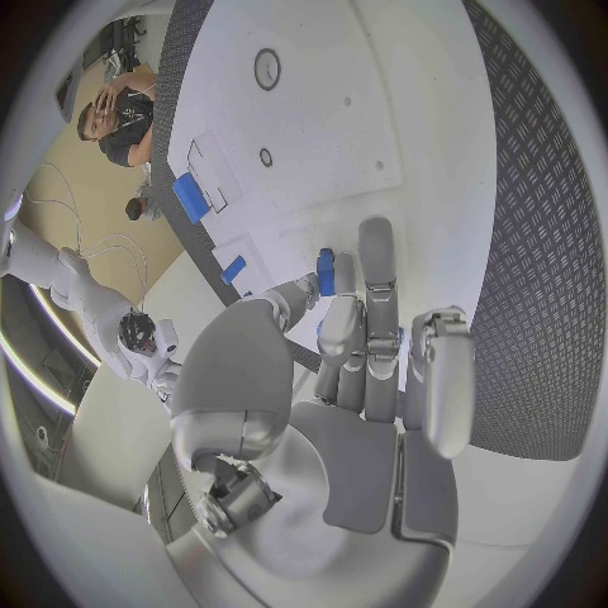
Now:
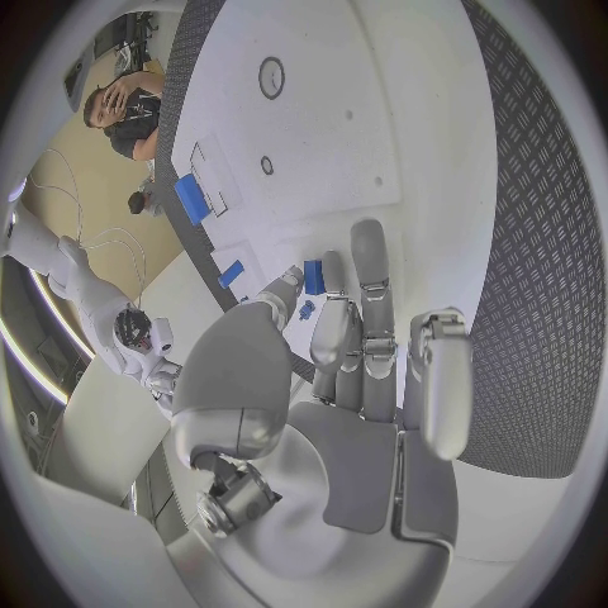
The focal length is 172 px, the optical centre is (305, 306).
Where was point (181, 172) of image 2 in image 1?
[178, 172]
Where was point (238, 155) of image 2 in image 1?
[236, 149]
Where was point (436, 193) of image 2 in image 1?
[437, 175]
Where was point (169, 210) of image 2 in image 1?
[167, 212]
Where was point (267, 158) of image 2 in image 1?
[266, 150]
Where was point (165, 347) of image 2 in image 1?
[170, 348]
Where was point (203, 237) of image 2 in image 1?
[203, 235]
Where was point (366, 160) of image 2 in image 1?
[366, 145]
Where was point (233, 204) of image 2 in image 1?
[233, 199]
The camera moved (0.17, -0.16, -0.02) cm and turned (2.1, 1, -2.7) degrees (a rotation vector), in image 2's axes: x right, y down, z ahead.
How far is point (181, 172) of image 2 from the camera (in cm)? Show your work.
Match in image 1: (178, 172)
Lens distortion: too large to triangulate
Depth by eye ≈ 21.6 cm
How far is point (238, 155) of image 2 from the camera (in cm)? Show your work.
Match in image 1: (236, 149)
Lens distortion: too large to triangulate
Depth by eye ≈ 12.9 cm
